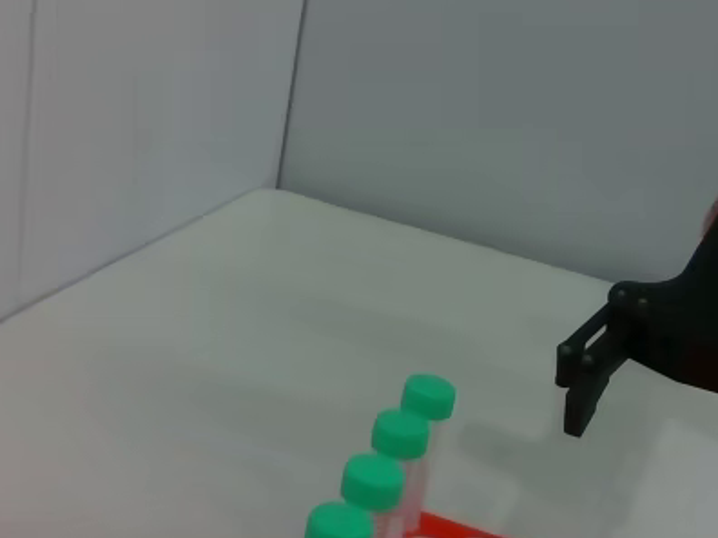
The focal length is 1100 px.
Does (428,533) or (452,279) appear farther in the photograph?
(452,279)

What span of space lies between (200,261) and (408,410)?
0.419 meters

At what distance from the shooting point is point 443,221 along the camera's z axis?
1001 millimetres

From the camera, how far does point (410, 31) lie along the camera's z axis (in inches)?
37.58

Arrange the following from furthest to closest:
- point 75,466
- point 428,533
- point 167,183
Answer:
point 167,183, point 75,466, point 428,533

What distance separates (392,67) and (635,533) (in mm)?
511

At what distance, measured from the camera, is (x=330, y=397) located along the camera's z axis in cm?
66.7

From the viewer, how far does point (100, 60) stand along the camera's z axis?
27.37 inches

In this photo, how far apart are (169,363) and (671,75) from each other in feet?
1.593

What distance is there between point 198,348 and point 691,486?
312mm

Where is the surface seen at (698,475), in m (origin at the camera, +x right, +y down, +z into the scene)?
(0.206, 0.125, 0.660)

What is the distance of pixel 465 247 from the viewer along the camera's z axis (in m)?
0.971

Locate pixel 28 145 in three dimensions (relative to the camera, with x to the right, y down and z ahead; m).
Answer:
(-0.190, -0.070, 0.651)

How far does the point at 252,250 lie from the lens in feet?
2.841

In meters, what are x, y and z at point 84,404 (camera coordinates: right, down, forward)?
(-0.150, 0.075, 0.608)

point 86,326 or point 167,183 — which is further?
point 167,183

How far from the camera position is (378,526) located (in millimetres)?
379

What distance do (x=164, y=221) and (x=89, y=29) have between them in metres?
0.205

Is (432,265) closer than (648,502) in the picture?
No

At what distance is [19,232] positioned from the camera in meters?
0.668

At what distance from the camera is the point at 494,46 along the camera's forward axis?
0.938 meters

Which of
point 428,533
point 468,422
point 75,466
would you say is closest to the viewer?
point 428,533

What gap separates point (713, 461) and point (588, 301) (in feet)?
0.796
